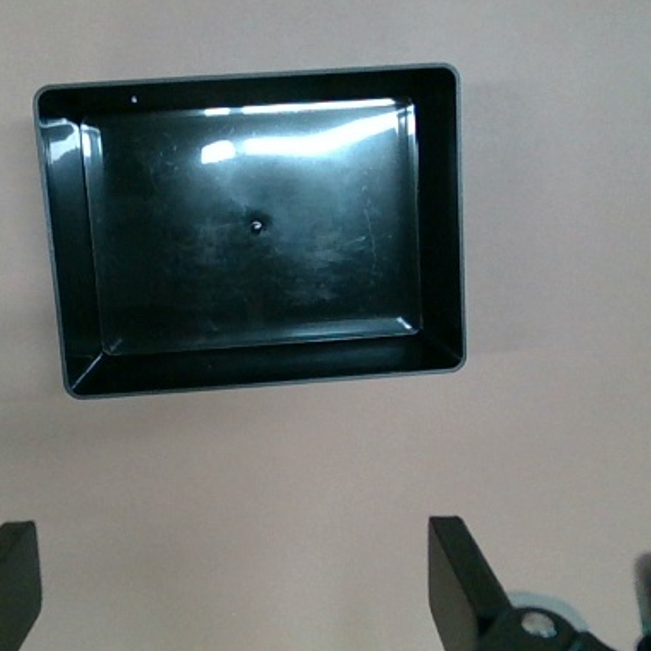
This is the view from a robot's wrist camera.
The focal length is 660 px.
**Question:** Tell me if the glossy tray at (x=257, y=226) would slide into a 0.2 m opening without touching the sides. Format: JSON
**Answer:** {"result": false}

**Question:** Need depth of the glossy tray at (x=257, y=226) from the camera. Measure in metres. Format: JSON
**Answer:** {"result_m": 0.605}

